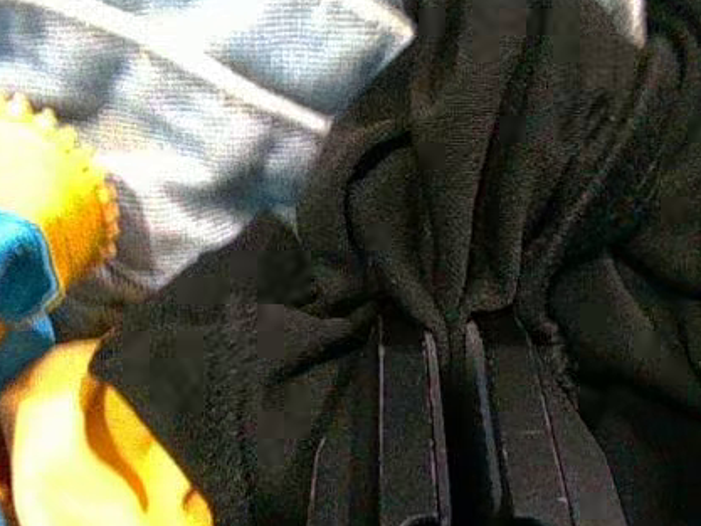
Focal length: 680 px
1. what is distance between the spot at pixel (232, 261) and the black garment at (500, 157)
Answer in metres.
0.044 m
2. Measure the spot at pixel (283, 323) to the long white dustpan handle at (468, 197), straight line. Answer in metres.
long white dustpan handle not found
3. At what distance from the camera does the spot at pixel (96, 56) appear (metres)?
0.099 m
